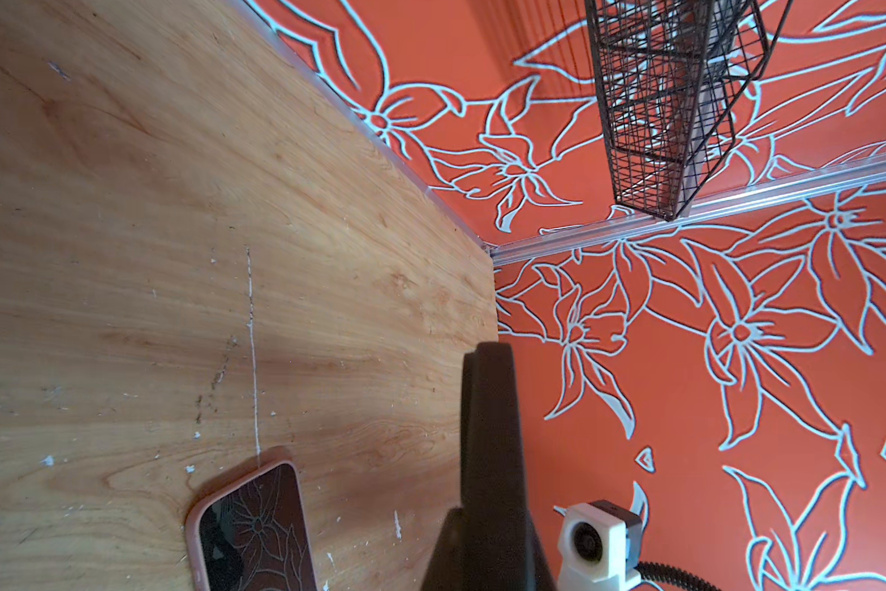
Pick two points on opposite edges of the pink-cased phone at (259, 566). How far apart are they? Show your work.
Actual span ≈ 7.9 cm
Edge pixels: (192, 579), (311, 557)
Apparent span = √((311 - 192)² + (579 - 557)²) = 121 px
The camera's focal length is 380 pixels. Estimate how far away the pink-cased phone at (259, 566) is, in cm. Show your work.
Distance from the camera = focal length · actual span / apparent span = 380 · 7.9 / 121 = 24.8 cm
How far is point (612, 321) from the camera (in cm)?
79.8
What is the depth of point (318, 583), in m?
0.30
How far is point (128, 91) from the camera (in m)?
0.23
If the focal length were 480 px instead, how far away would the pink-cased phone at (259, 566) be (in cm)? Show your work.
Distance from the camera = focal length · actual span / apparent span = 480 · 7.9 / 121 = 31.3 cm
